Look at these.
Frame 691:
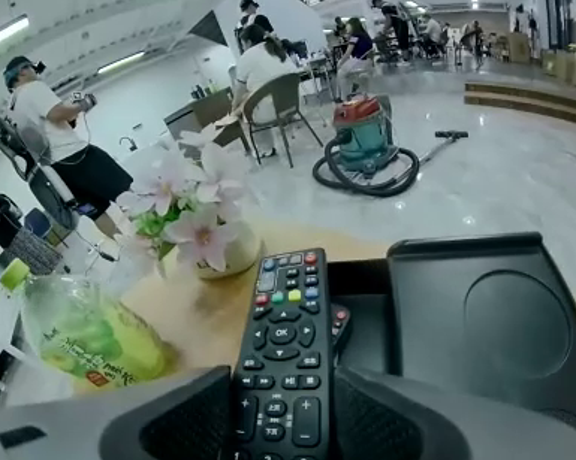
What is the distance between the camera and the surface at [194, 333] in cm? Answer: 27
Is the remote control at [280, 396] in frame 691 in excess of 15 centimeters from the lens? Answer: No.
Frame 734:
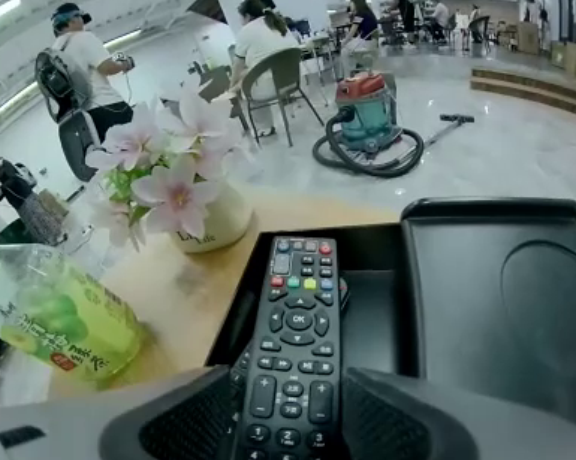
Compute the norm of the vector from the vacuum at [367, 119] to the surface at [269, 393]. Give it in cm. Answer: 137
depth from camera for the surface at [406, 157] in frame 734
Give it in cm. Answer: 115
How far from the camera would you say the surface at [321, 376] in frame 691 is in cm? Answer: 9
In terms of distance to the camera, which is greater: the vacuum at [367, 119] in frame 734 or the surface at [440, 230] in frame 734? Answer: vacuum at [367, 119] in frame 734
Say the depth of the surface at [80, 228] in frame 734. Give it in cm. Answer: 227
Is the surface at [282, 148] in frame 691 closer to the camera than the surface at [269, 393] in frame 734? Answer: No.
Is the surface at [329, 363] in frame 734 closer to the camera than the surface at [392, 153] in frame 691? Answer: Yes.
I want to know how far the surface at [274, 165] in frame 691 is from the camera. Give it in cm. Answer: 199
